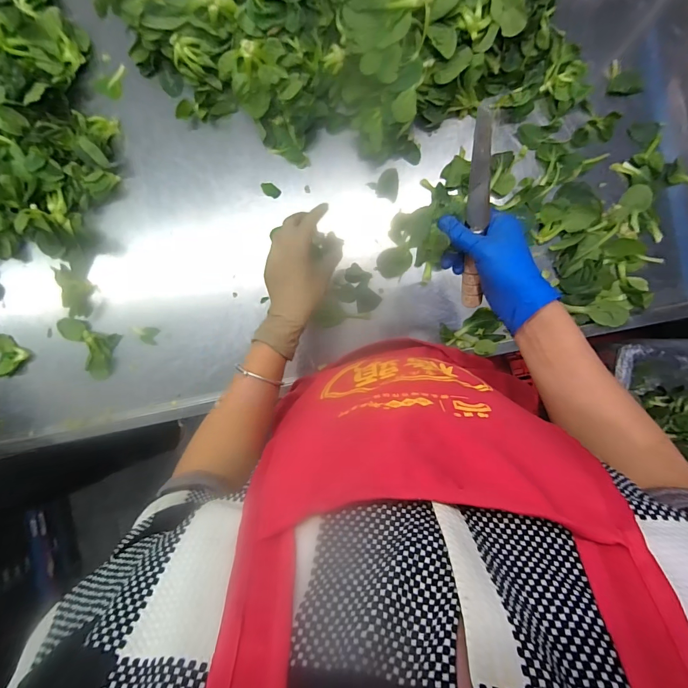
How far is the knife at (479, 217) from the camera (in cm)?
39.2
